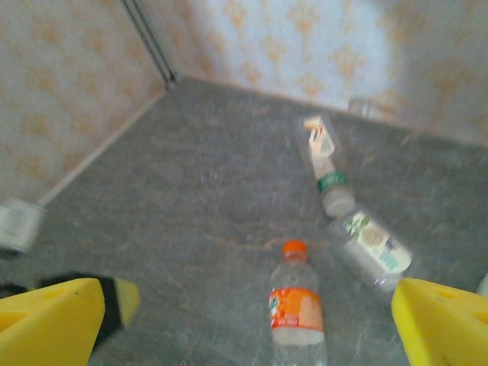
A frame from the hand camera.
State whether the bottle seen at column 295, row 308 lies to the right or left of the white label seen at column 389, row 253 as seen in the image.
A. right B. left
-> B.
On screen, must the bottle move down or up to reach the white label?
A. down B. up
-> B.
